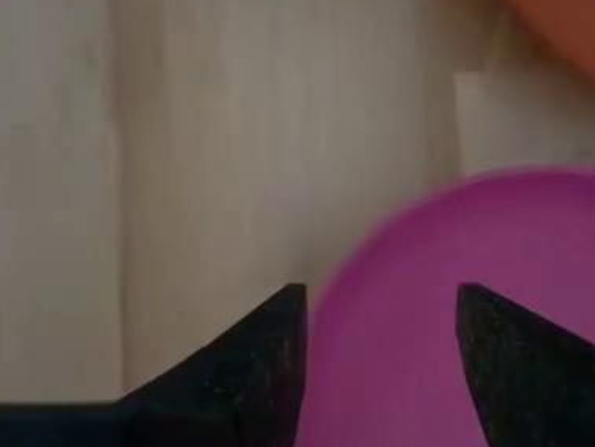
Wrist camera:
> Figure out whether the spot at x=278, y=217 or the spot at x=477, y=365 is nearer the camera. Format: JSON
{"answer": "spot at x=477, y=365"}
> From the camera's point of view, is the spot at x=471, y=444 or the spot at x=14, y=436 farther away? Format: JSON
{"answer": "spot at x=471, y=444"}
> Say how far the spot at x=79, y=18 is from the spot at x=14, y=436. (in centimetres) Format: JSON
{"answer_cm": 21.7}
> Report the depth value at the spot at x=98, y=193. (in centimetres) Format: JSON
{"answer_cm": 21.3}
> Estimate the real-world distance between the spot at x=8, y=52 and the spot at x=98, y=193. (in centimetres) Format: JSON
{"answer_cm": 6.9}
> Camera-to-spot at x=8, y=52 range? (in centimetres) Format: JSON
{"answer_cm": 21.8}
> Find the distance between the spot at x=79, y=18 and the camera. (in centimetres) Format: JSON
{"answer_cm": 21.7}
> Length of the straight line joining the spot at x=278, y=217 and the spot at x=471, y=444? (in centimetres) Format: JSON
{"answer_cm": 11.9}
